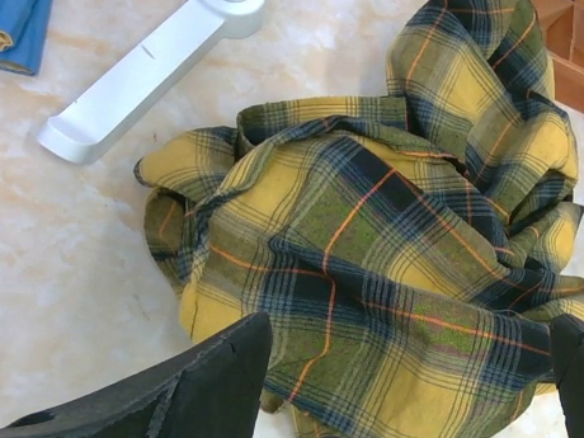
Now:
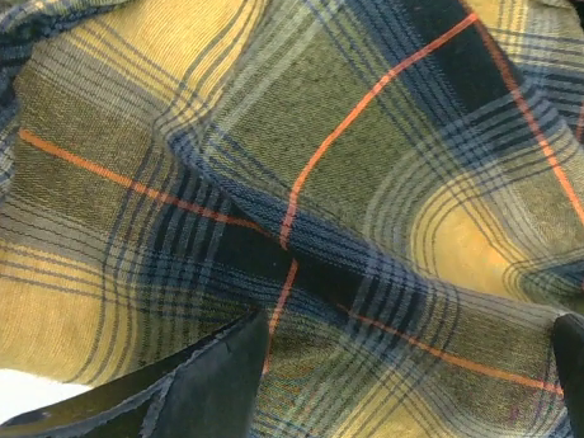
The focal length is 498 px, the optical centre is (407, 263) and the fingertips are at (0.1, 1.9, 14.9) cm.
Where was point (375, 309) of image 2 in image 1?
[372, 295]
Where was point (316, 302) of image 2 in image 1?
[348, 309]
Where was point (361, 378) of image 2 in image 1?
[376, 358]
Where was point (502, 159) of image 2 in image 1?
[424, 232]
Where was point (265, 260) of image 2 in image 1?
[318, 289]
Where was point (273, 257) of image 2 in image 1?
[322, 286]
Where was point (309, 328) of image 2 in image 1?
[346, 333]
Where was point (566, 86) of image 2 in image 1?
[456, 198]
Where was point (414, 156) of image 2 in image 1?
[381, 239]
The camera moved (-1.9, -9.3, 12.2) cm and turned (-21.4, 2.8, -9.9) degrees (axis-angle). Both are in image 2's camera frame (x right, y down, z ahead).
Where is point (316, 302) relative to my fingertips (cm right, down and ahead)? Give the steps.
Same point in image 1: (348, 309)
Lens distortion: small
Without the rotation = (348, 309) rotated by (21.4, -2.8, 9.9) degrees = (329, 106)
Disparity in y = 106 - 302 = -196 px
Pixels from centre = 106 - 263 = -157 px
Depth = (focal length * move down - pixels from centre * move ahead) / disparity = (498 * (-9.3) - (-157) * 12.2) / (-196) = (-4631.4 - (-1915.4)) / (-196) = -2716 / (-196) = 13.9 cm
Right of the camera = (x - centre x) * depth / focal length = (316 - 407) * 13.9 / 498 = -2.5 cm
Down from the camera = (y - centre y) * depth / focal length = (302 - 263) * 13.9 / 498 = 1.1 cm
Offset = (right, down, depth) - fingertips = (-2.5, 1.1, 13.9) - (0.1, 1.9, 14.9) = (-2.6, -0.8, -1.0) cm
If I closed now, would that point be between the fingertips? maybe
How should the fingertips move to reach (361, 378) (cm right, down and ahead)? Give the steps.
Same point in image 1: (376, 358)
Lens distortion: small
Without the rotation = (376, 358) rotated by (21.4, -2.8, 9.9) degrees = (352, 162)
Disparity in y = 162 - 378 = -216 px
Pixels from centre = 162 - 263 = -101 px
Depth = (focal length * move down - pixels from centre * move ahead) / disparity = (498 * (-9.3) - (-101) * 12.2) / (-216) = (-4631.4 - (-1232.2)) / (-216) = -3399.2 / (-216) = 15.7 cm
Right of the camera = (x - centre x) * depth / focal length = (361 - 407) * 15.7 / 498 = -1.5 cm
Down from the camera = (y - centre y) * depth / focal length = (378 - 263) * 15.7 / 498 = 3.6 cm
Offset = (right, down, depth) - fingertips = (-1.5, 3.6, 15.7) - (0.1, 1.9, 14.9) = (-1.6, 1.7, 0.8) cm
If I closed now, would that point be between the fingertips? maybe
